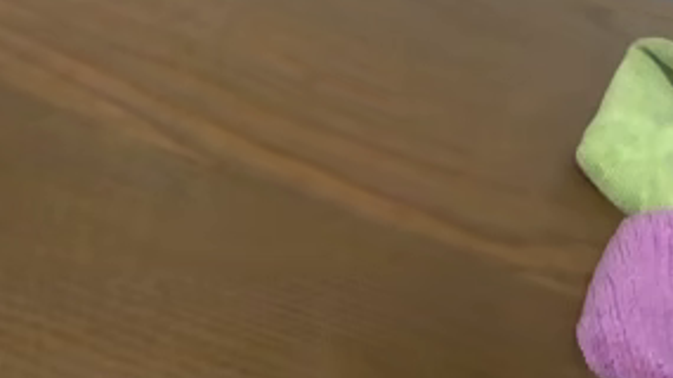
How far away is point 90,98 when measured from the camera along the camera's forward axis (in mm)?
335

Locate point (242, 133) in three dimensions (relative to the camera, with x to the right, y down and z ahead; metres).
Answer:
(-0.041, -0.025, 0.344)

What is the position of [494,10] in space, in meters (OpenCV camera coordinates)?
(0.102, -0.115, 0.485)

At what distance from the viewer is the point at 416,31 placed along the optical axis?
1.447 feet

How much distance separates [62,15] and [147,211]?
5.05 inches

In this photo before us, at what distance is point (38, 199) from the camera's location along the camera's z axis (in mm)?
291

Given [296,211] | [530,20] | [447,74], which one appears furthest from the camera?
[530,20]

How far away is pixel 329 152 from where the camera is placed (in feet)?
1.15

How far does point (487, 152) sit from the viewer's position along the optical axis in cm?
37.9

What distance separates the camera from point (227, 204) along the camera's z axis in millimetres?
313

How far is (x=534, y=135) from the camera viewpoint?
399 millimetres

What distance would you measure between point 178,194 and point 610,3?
0.37m

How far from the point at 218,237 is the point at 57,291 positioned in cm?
6.1

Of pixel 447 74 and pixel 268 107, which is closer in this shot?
pixel 268 107

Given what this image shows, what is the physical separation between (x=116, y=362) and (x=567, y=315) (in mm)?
179

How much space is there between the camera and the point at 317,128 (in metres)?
0.36

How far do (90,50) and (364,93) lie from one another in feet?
0.43

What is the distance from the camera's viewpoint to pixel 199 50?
37.7 cm

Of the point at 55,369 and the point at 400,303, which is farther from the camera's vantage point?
the point at 400,303

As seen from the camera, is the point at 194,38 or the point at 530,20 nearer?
the point at 194,38

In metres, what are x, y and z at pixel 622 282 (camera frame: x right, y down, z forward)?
(0.118, 0.038, 0.309)

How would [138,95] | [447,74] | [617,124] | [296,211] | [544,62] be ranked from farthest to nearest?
[544,62], [447,74], [617,124], [138,95], [296,211]

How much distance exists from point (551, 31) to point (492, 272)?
22.4 cm
